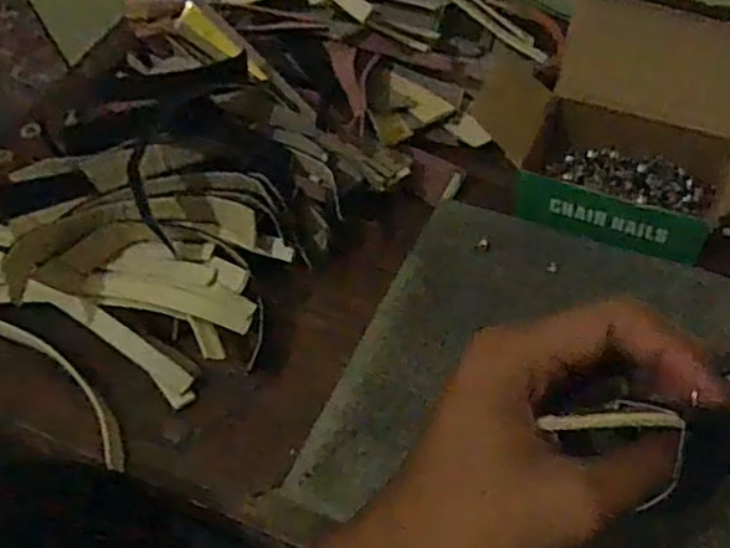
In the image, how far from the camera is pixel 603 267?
0.428 meters

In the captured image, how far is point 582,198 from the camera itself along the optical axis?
0.446 m

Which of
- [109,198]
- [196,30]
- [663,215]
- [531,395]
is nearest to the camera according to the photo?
[531,395]

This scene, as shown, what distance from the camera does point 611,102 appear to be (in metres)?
0.473

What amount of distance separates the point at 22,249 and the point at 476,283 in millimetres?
248

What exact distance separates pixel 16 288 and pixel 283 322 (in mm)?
140

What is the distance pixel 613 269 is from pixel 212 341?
23.6 centimetres

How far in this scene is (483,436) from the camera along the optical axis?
0.229 metres

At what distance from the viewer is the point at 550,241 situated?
1.474ft

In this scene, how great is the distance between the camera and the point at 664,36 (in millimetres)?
447

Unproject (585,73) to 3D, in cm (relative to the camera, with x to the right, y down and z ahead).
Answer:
(14.2, -12.9, 47.2)

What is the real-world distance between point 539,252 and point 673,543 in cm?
18.9

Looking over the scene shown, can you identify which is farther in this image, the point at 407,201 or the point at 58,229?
the point at 407,201

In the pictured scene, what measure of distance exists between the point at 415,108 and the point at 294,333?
0.179 m

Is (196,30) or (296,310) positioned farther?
(196,30)

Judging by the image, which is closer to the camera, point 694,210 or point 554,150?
point 694,210

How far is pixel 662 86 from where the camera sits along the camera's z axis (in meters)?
0.458

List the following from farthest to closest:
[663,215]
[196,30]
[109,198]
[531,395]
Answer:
[196,30], [109,198], [663,215], [531,395]

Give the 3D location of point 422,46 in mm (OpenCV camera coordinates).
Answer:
(41, -154, 519)

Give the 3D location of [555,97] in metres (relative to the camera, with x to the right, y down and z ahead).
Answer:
(0.125, -0.116, 0.483)

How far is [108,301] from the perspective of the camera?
0.452m

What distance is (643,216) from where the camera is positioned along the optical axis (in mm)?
432

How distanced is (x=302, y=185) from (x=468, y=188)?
0.363 feet
